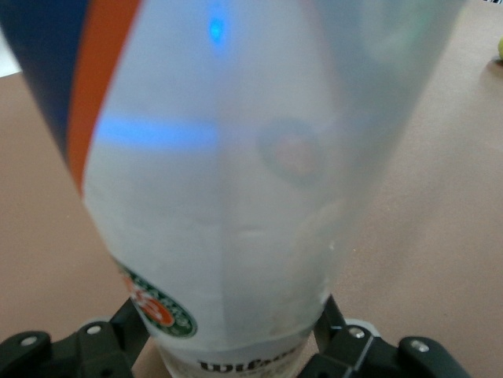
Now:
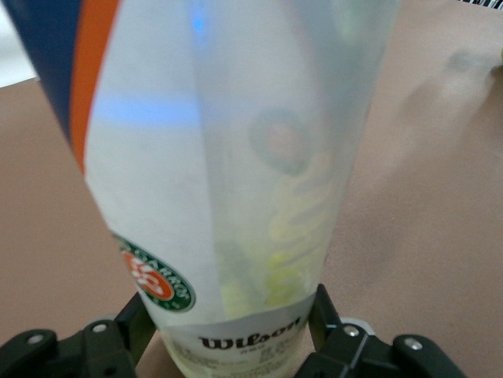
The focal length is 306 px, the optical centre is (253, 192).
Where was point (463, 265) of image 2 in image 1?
[466, 264]
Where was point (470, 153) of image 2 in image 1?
[470, 149]
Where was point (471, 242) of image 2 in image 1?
[474, 240]
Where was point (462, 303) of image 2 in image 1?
[466, 302]
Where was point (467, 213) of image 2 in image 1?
[469, 210]
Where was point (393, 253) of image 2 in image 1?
[396, 253]
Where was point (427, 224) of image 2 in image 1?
[430, 222]
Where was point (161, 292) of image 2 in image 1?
moved
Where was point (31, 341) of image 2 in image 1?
on the gripper
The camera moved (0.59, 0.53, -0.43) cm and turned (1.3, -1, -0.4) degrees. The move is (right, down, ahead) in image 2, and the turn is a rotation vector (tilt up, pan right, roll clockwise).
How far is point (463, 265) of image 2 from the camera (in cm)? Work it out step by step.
Match in image 1: (466, 264)
Lens distortion: small
With the camera's turn undone = (466, 264) rotated by (-1.3, 1, 0.4) degrees = (475, 274)
Parallax in x = 475 - 463 = 12 px
Pixels from centre = 475 - 253 = 222 px
Depth = (focal length * move right - pixels from centre * move ahead) / parallax = (306 * 0.59 - 222 * (-0.43)) / 12 = (180.54 - (-95.46)) / 12 = 276 / 12 = 23.0 cm
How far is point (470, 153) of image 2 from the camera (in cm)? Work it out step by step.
Match in image 1: (470, 149)
Lens distortion: small
With the camera's turn undone = (470, 149) rotated by (-1.3, 1, 0.4) degrees = (478, 157)
Parallax in x = 478 - 470 = 8 px, too small to triangulate
Depth by eye ≈ 34.7 cm
